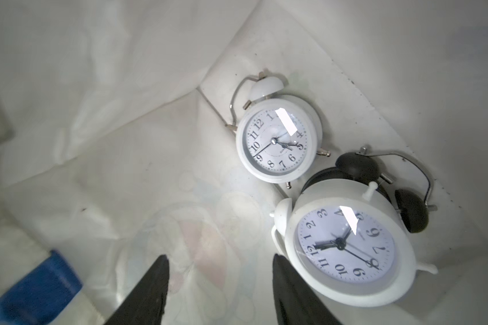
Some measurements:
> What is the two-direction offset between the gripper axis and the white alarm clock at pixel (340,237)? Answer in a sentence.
It's 9.8 cm right and 4.8 cm down.
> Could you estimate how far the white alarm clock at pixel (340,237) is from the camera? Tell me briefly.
About 16.8 cm from the camera.
